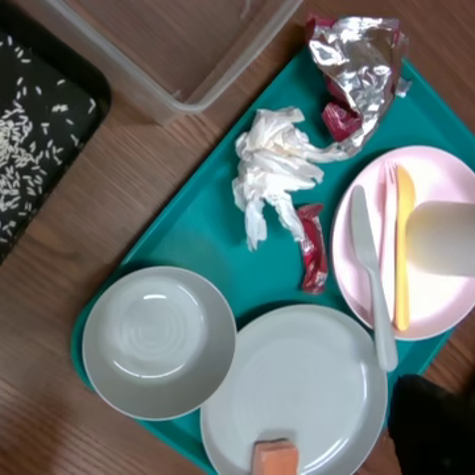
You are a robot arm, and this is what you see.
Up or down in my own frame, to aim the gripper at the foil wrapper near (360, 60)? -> up
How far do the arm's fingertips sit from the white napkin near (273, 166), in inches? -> 10.9 inches
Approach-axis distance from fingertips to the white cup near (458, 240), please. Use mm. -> 260 millimetres
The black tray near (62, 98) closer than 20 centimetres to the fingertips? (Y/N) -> N
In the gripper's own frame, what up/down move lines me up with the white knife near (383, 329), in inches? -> down by 7.0 inches
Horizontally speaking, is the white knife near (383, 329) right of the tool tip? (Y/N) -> Y
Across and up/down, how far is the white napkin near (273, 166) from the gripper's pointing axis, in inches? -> right by 2.7 inches and down by 1.1 inches
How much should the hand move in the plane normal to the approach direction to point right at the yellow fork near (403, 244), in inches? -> right by 8.3 inches and down by 4.6 inches
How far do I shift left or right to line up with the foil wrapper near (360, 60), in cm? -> right by 15.0 centimetres
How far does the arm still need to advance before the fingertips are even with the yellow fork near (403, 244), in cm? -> 30.2 centimetres
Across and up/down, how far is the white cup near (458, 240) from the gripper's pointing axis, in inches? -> right by 9.2 inches and down by 3.6 inches
